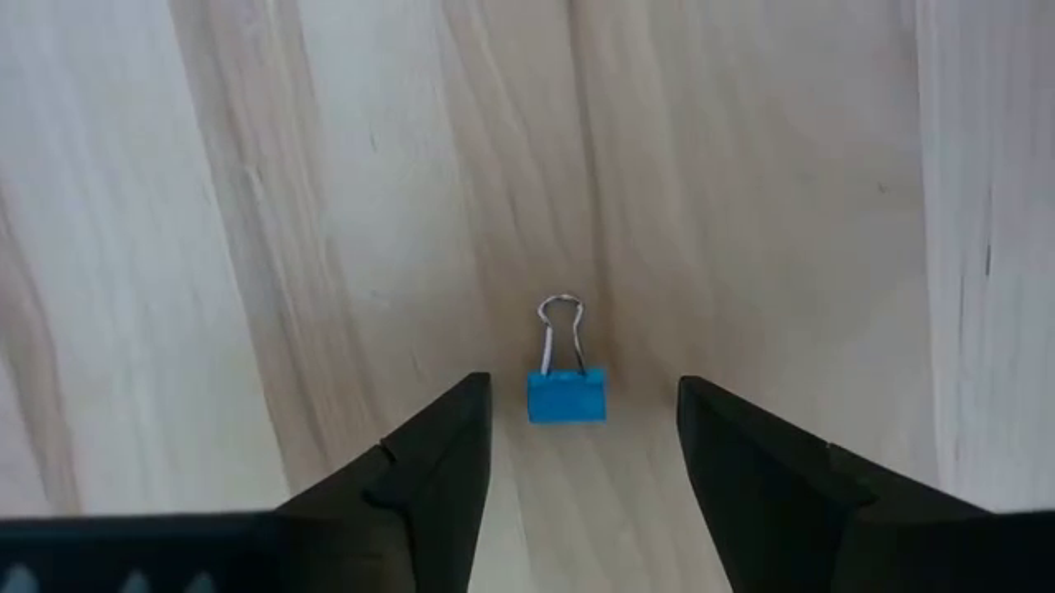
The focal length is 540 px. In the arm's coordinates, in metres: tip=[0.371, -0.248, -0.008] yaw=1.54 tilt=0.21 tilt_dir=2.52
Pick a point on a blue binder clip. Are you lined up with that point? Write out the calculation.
Blue binder clip: pixel (564, 392)
Where the gripper would land: (581, 395)
Error right in the picture ≈ -0.005 m
Error up in the picture ≈ 0.005 m
Picture right, in the arm's axes = (cos(yaw), sin(yaw)) = (cos(1.54), sin(1.54)) = (0.031, 1.000)
Picture up, in the arm's axes = (-sin(yaw), cos(yaw)) = (-1.000, 0.031)
Move = error right * picture right + error up * picture up = -0.005 * (0.031, 1.000) + 0.005 * (-1.000, 0.031) = (-0.005, -0.005) m
Goal = tip + move = (0.371, -0.248) + (-0.005, -0.005) = (0.366, -0.253) m
Distance to move = sqrt((-0.005)^2 + (-0.005)^2) = 0.007 m
Lined up (within 0.02 m)? 0.007 < 0.02, so yes
